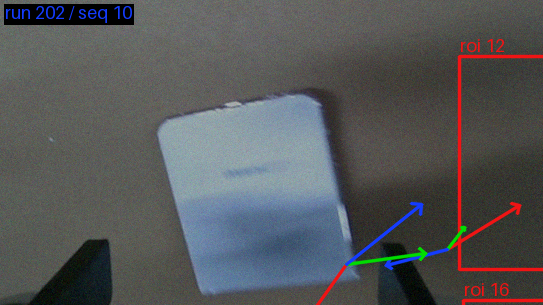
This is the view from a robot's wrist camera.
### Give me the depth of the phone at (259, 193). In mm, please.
194

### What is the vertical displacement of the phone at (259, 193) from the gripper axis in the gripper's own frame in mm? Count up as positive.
11

